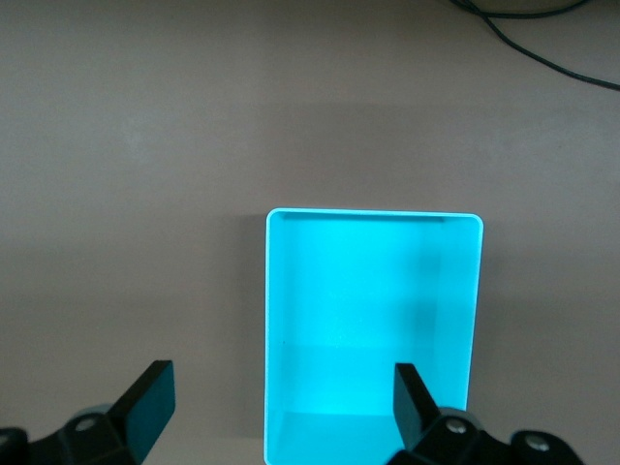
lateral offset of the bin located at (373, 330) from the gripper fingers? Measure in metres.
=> Right: 0.101 m
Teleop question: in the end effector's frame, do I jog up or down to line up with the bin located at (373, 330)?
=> Down
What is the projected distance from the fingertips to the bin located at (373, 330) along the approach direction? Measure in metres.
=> Roughly 0.357 m
